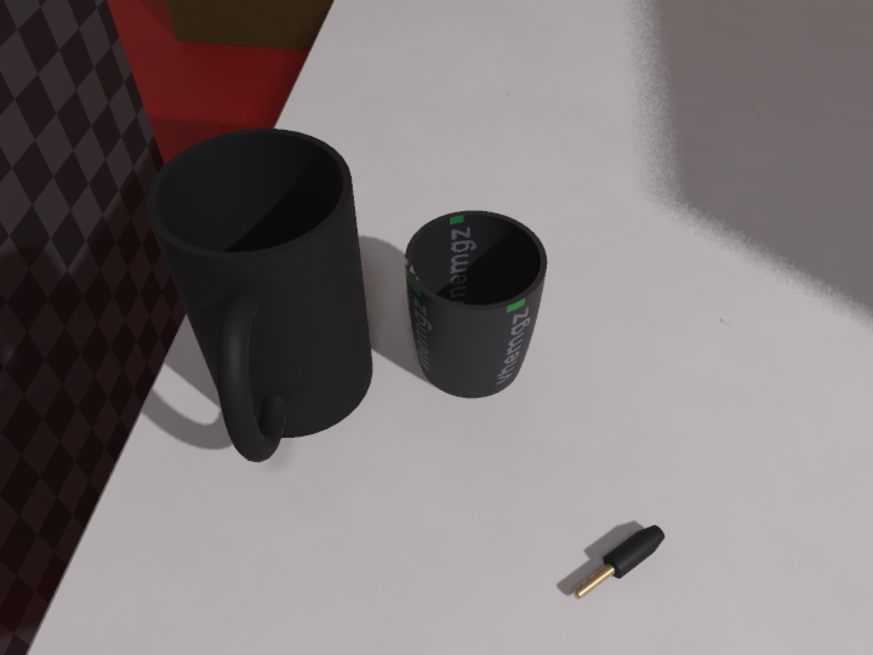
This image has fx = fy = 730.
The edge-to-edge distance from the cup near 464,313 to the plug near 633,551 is 0.082 metres.
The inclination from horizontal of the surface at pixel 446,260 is 88 degrees.
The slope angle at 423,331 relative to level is 87 degrees.
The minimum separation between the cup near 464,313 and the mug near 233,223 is 0.017 metres.
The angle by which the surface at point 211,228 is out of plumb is 0 degrees.
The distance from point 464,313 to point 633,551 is 0.107 metres.
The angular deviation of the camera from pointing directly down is 40 degrees.
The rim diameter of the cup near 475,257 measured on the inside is 0.051 metres.
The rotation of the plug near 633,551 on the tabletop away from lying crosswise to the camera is 35 degrees.
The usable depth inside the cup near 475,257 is 0.061 metres.
